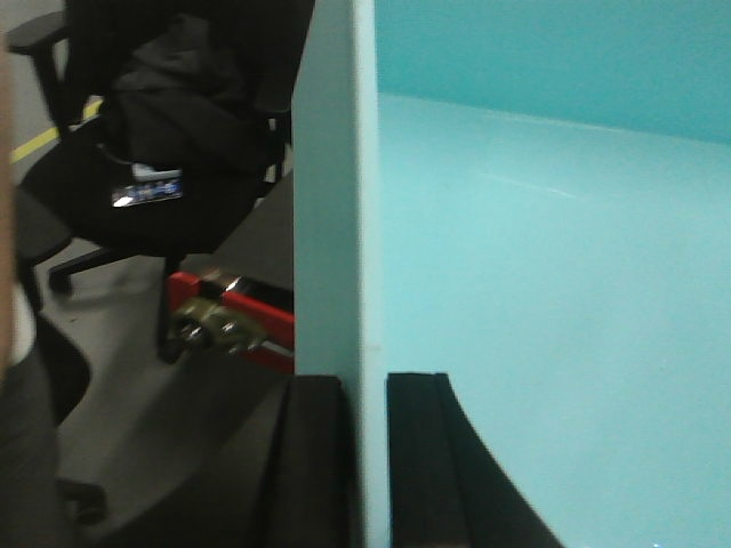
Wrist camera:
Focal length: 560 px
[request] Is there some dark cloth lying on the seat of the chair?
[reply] Yes, a dark piece of cloth is bundled on the chair.
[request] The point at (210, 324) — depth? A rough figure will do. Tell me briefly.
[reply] 0.63 m or so.
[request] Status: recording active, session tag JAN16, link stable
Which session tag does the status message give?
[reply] JAN16
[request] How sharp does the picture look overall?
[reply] Rather blurry and soft
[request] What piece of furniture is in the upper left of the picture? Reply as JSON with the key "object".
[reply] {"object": "black office chair"}
